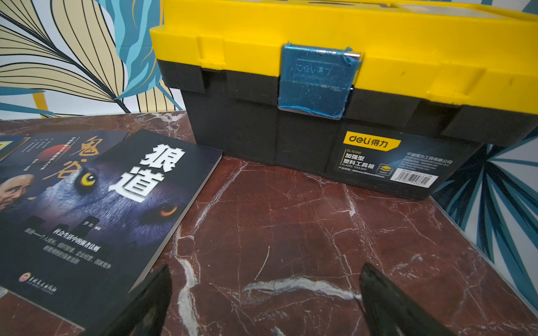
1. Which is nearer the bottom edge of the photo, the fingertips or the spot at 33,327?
The spot at 33,327.
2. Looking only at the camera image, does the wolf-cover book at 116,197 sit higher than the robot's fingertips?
Yes.
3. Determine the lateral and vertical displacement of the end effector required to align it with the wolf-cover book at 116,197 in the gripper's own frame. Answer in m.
Left 0.170 m; down 0.040 m.
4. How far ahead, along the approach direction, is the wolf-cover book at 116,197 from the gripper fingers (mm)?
114 mm.
